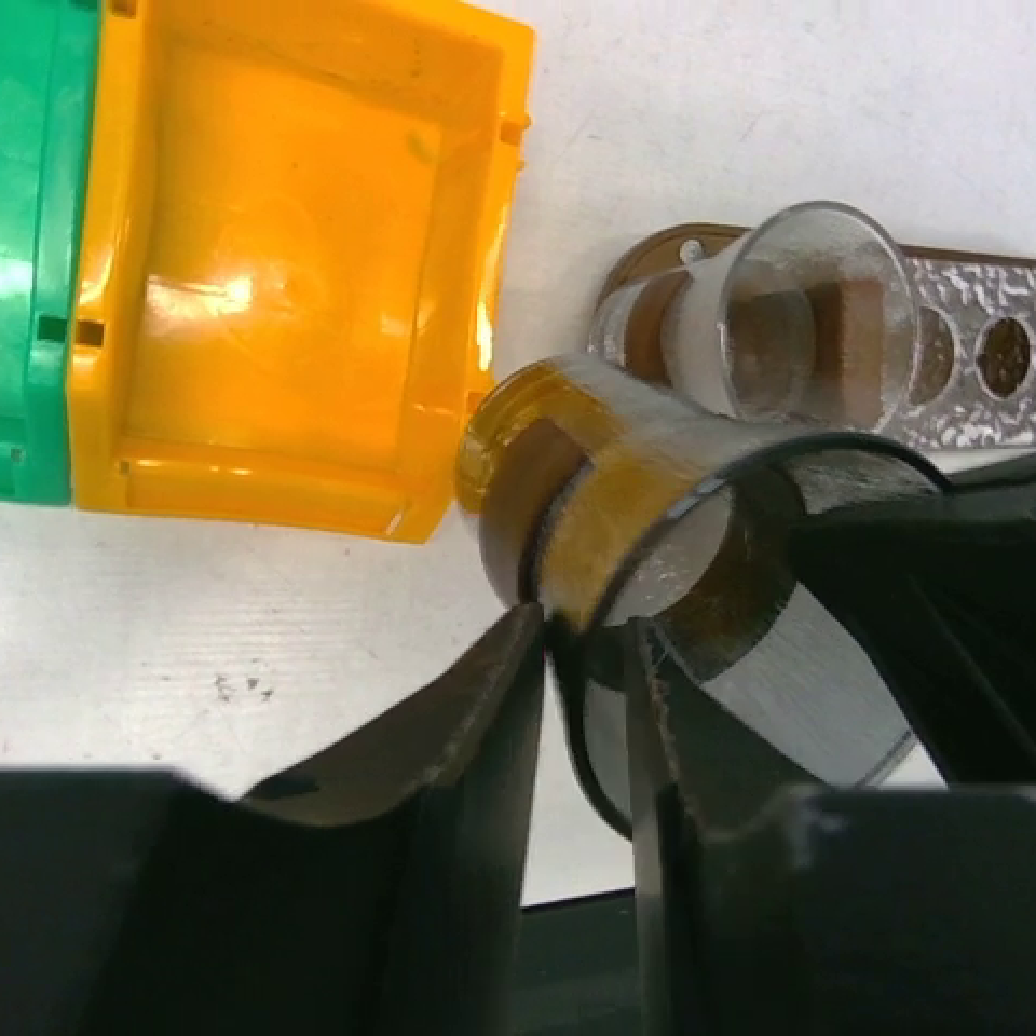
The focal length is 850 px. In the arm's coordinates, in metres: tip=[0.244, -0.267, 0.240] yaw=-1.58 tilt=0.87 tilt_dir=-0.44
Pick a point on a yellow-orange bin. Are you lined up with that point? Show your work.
Yellow-orange bin: at (305, 162)
Spot straight below the gripper: (380, 520)
Gap right in the picture ≈ -0.019 m
Gap up in the picture ≈ 0.132 m
Picture right, in the arm's axes = (cos(yaw), sin(yaw)) = (cos(-1.58), sin(-1.58)) = (-0.009, -1.000)
Picture up, in the arm's axes = (-sin(yaw), cos(yaw)) = (1.000, -0.009)
Move = gap right · picture right + gap up · picture up = -0.019 · (-0.009, -1.000) + 0.132 · (1.000, -0.009) = (0.132, 0.018) m
New position = tip + move = (0.244, -0.267) + (0.132, 0.018) = (0.376, -0.249) m
Distance to move = √(0.132² + 0.018²) = 0.133 m
Lined up (within 0.02 m)? 0.133 ≥ 0.02, so no
